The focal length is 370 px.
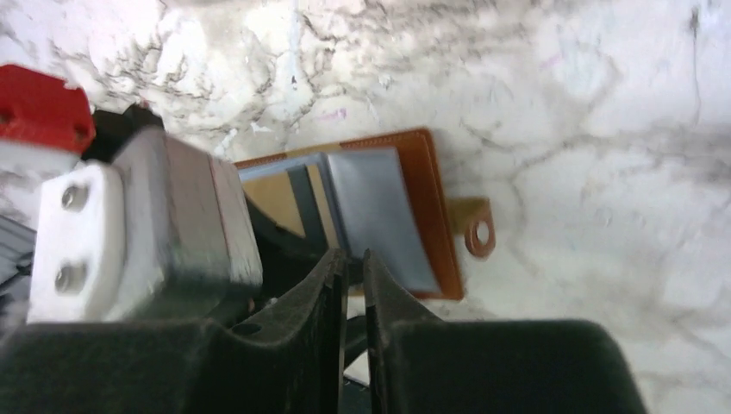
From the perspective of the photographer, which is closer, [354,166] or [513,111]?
[513,111]

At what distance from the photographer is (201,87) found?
0.267 m

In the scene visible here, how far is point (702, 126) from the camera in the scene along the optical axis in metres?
0.151

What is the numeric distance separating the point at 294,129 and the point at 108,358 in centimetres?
22.1

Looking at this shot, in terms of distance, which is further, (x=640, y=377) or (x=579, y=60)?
(x=640, y=377)

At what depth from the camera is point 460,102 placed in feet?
0.626

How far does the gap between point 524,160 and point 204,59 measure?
0.219 m

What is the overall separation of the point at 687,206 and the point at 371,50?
0.168m

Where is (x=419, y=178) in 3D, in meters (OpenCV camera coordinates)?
(0.028, -0.017, 0.204)

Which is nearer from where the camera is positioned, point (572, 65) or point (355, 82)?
point (572, 65)

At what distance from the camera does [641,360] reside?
18.7 centimetres

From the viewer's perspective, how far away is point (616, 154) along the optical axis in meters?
0.167

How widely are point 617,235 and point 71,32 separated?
42.8 centimetres

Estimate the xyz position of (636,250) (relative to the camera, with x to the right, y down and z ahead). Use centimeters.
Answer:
(12.7, 1.9, 17.5)

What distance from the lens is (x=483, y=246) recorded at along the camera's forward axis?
0.204 meters

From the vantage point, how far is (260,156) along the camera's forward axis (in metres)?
0.259

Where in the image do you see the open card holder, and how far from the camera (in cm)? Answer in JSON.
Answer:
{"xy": [375, 207], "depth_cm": 21.9}

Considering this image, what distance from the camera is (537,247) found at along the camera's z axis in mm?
194
